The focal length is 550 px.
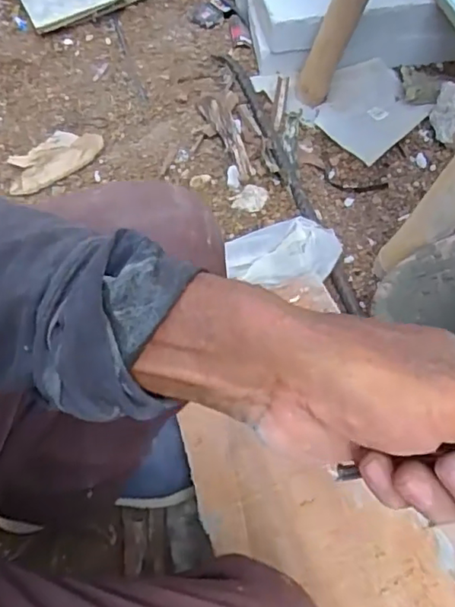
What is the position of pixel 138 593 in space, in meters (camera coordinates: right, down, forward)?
(-0.065, 0.214, 0.475)

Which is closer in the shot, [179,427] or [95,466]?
[95,466]

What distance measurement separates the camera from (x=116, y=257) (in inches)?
10.54

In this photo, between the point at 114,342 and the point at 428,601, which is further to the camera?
the point at 428,601

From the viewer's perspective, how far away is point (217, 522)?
65.5cm

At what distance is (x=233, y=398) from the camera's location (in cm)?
25.8

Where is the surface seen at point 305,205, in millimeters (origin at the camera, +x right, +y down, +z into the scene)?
(138, -174, 946)

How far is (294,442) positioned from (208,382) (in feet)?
0.15

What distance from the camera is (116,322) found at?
10.42 inches

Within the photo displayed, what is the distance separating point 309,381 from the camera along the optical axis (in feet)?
0.77

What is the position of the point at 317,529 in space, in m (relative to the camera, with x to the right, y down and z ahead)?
(0.096, 0.224, 0.616)

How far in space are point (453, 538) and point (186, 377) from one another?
418 millimetres

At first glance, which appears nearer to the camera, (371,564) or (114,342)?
(114,342)

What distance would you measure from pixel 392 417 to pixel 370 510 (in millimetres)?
418

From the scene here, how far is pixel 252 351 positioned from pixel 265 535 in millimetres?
447

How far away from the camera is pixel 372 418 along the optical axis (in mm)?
224

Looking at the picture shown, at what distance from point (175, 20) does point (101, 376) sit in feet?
3.67

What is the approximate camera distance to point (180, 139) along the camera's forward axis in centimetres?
101.1

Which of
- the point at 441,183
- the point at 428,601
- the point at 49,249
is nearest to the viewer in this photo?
the point at 49,249

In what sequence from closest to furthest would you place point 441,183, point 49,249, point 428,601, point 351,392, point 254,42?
point 351,392
point 49,249
point 428,601
point 441,183
point 254,42

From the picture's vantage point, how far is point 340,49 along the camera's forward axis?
0.96 metres

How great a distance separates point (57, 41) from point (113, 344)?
110.1cm

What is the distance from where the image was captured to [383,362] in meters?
0.23
